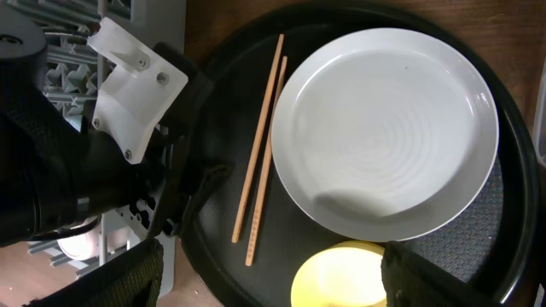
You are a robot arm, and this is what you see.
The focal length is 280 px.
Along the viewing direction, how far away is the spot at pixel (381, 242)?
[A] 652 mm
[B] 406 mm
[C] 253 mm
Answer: [C]
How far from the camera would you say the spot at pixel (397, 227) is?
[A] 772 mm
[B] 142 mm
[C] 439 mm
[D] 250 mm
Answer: [D]
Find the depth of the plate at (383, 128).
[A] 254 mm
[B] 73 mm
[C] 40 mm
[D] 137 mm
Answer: [A]
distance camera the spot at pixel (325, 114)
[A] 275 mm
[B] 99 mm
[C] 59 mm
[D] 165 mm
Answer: [A]
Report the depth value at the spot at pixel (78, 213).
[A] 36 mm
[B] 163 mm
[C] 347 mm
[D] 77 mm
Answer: [B]
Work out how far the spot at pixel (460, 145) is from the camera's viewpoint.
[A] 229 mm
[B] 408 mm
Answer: [A]
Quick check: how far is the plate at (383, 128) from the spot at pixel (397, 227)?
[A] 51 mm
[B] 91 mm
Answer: [B]
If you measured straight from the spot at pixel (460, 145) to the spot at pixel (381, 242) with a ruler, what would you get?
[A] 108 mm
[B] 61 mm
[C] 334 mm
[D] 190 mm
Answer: [A]
